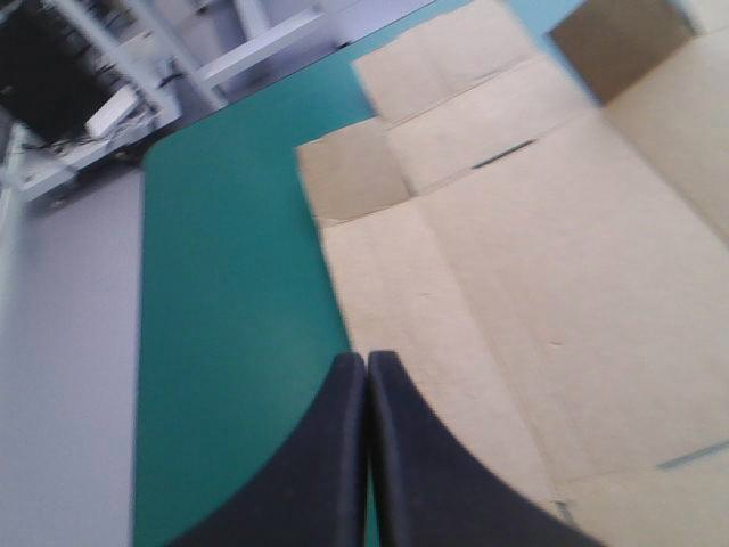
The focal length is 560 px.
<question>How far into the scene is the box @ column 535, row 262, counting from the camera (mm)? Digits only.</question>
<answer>431</answer>
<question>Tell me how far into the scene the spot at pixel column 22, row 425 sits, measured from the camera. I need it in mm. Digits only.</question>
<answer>1557</answer>
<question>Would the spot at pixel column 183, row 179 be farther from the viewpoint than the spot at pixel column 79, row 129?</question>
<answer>no</answer>
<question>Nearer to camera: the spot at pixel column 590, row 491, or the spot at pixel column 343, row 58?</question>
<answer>spot at pixel column 590, row 491</answer>
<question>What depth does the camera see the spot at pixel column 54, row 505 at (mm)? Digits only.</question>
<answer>1369</answer>
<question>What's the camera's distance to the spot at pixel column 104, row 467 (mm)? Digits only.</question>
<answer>1374</answer>
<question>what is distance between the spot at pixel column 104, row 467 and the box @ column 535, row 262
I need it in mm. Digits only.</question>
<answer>1314</answer>
